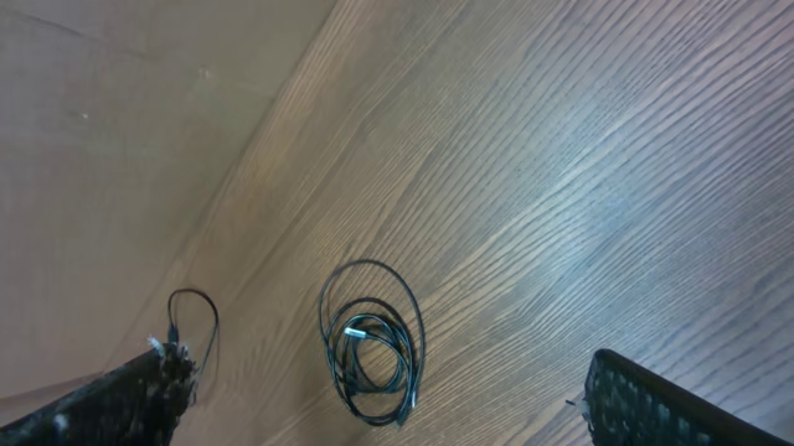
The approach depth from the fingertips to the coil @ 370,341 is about 0.34 m.
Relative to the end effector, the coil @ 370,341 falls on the left.
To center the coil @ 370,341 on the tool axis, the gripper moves 0.03 m to the left and 0.29 m down.
